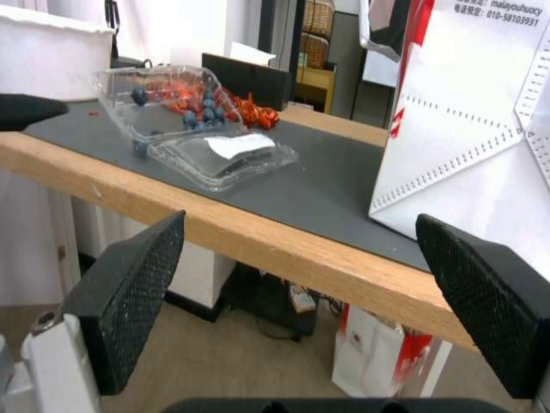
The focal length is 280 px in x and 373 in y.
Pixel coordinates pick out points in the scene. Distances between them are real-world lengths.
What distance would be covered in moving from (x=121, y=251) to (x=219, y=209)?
184 mm

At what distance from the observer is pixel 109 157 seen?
0.320m

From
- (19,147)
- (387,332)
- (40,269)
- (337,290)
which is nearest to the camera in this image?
(337,290)

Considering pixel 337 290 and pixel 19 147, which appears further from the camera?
pixel 19 147

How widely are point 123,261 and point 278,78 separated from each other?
0.678m

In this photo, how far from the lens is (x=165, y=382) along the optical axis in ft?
3.306

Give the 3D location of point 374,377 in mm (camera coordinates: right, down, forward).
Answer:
(357, 451, 991)

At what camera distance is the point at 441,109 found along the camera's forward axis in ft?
0.805

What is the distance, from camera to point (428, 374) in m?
0.906

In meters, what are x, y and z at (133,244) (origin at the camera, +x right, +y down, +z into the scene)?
(-0.047, 0.009, 0.093)

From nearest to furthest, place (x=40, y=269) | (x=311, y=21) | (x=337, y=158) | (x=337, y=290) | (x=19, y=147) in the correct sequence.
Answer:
(x=337, y=290) → (x=19, y=147) → (x=337, y=158) → (x=40, y=269) → (x=311, y=21)

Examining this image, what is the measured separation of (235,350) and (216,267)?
0.269m

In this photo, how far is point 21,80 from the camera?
1.355ft

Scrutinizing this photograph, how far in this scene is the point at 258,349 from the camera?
1.171 metres

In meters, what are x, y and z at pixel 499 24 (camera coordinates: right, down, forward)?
(0.179, -0.111, 0.219)

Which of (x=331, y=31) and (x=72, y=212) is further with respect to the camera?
(x=331, y=31)

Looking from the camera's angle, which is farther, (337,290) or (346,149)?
(346,149)

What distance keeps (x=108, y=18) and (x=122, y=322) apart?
0.973 m

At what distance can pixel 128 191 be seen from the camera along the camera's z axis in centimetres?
27.1

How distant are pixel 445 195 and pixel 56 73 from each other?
1.812 ft

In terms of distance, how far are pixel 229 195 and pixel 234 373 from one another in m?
0.925

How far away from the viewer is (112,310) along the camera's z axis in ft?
0.237

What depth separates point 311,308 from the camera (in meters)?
1.273
